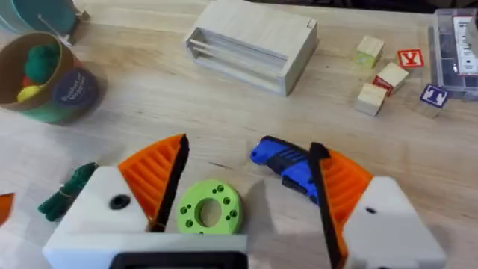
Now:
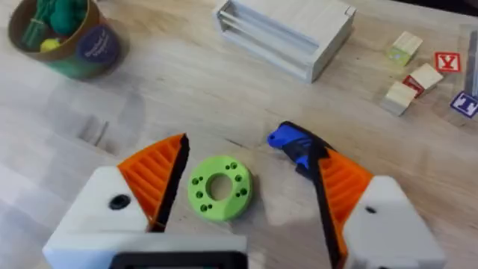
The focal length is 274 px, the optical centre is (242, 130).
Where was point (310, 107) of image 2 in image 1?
[288, 120]
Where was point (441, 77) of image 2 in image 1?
[406, 73]
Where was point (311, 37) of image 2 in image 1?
[278, 53]
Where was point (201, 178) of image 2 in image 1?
[189, 206]
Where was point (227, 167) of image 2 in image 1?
[214, 191]
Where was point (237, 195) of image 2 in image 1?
[227, 218]
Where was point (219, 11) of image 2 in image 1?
[189, 40]
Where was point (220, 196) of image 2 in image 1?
[210, 222]
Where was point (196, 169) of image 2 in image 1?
[184, 197]
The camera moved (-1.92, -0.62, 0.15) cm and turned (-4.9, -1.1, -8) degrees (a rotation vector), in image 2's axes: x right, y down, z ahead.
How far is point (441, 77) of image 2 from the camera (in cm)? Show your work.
Same point in image 1: (406, 73)
Lens distortion: small
Corrected for the turn = (406, 73) rotated by (4.9, 1.1, 8) degrees = (425, 72)
Parallax in x = 425 - 441 = -16 px
Pixels from centre = 425 - 242 = 183 px
Depth = (focal length * move right - pixels from centre * move ahead) / parallax = (274 * (-1.92) - 183 * 0.15) / (-16) = (-526.08 - 27.45) / (-16) = -553.53 / (-16) = 34.6 cm
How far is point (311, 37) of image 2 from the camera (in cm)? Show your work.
Same point in image 1: (278, 53)
Lens distortion: small
Corrected for the turn = (278, 53) rotated by (4.9, 1.1, 8) degrees = (297, 33)
Parallax in x = 297 - 311 = -14 px
Pixels from centre = 297 - 242 = 55 px
Depth = (focal length * move right - pixels from centre * move ahead) / parallax = (274 * (-1.92) - 55 * 0.15) / (-14) = (-526.08 - 8.25) / (-14) = -534.33 / (-14) = 38.2 cm
